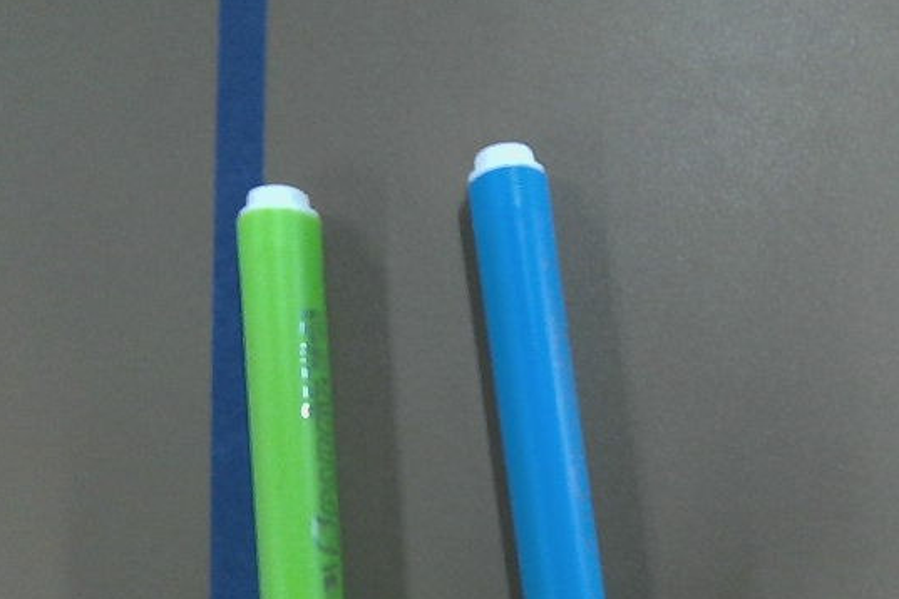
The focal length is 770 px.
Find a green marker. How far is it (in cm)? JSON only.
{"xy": [280, 233], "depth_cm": 14.7}
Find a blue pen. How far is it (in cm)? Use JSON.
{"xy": [506, 183], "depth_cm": 14.6}
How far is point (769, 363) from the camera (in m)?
0.16
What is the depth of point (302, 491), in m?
0.14
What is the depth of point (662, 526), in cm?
15.7
